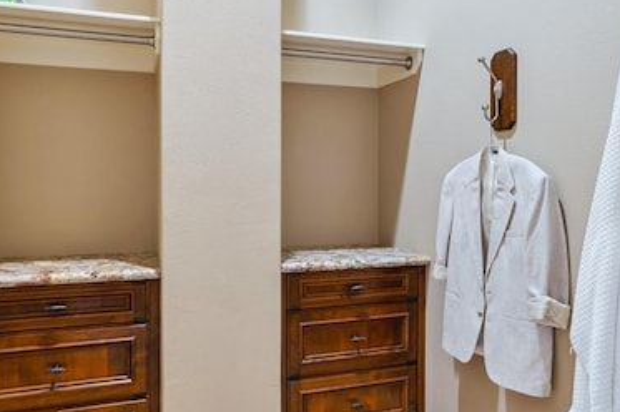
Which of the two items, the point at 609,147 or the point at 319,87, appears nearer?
the point at 609,147

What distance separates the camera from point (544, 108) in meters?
1.56

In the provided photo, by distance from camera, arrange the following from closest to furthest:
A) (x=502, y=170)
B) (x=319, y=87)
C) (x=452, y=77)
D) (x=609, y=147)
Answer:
(x=609, y=147), (x=502, y=170), (x=452, y=77), (x=319, y=87)

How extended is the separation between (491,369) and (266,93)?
1.30 metres

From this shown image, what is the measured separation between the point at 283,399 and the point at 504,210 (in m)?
1.16

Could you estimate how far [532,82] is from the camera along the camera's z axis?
160cm

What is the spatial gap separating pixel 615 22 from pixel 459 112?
0.69 meters

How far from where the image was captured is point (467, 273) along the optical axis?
1829 millimetres

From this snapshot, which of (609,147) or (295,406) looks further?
(295,406)

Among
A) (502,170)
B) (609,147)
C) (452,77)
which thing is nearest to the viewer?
(609,147)

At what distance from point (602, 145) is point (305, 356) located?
4.41ft

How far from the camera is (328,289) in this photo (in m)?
2.04

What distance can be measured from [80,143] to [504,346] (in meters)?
1.96

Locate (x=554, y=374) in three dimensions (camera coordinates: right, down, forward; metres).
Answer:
(0.76, 0.53, 1.54)

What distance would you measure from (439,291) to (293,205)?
87 cm

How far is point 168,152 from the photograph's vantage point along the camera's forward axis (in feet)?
5.61

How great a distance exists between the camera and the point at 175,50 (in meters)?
1.70

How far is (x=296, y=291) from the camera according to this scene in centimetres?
198

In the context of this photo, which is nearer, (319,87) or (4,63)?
(4,63)

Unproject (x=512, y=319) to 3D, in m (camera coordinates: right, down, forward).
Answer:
(0.67, 0.38, 1.62)

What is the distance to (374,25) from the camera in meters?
2.64

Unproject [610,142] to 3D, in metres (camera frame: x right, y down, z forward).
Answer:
(0.59, -0.13, 0.95)

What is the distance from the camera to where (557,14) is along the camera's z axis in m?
1.50
